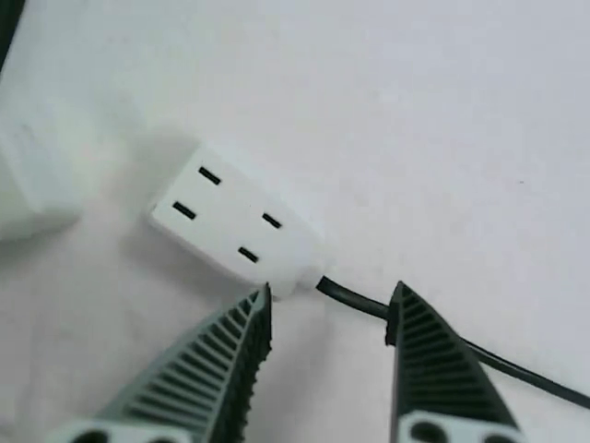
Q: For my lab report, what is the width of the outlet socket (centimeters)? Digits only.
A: 2.8
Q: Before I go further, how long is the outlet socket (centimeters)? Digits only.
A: 6.1
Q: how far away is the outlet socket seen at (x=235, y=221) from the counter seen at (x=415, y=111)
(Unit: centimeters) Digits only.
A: 8.2
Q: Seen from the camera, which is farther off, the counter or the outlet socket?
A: counter
